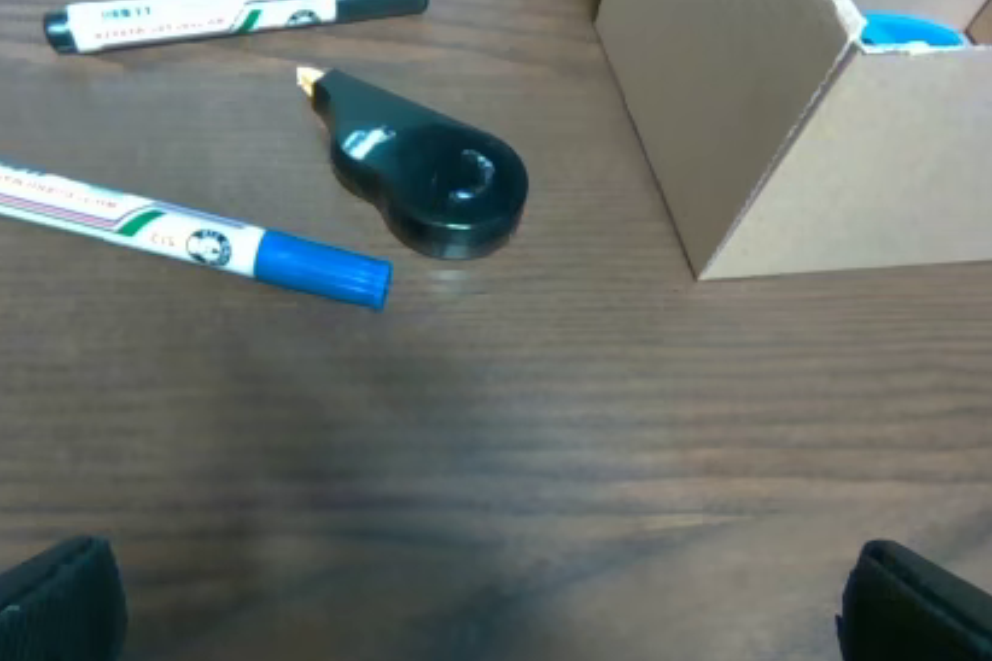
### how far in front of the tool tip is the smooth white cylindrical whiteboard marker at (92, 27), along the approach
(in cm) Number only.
21.2

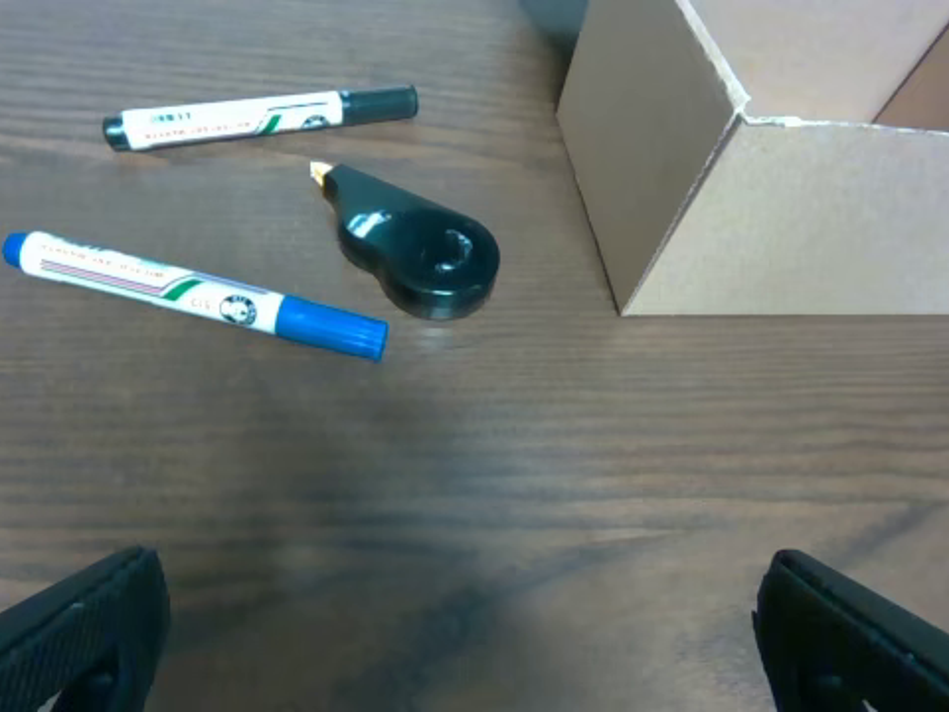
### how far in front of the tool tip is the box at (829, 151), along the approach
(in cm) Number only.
13.4

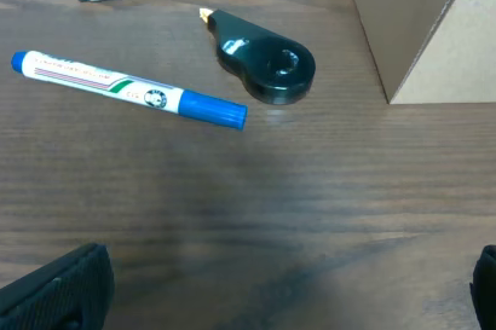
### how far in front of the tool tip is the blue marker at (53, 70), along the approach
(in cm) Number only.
14.5

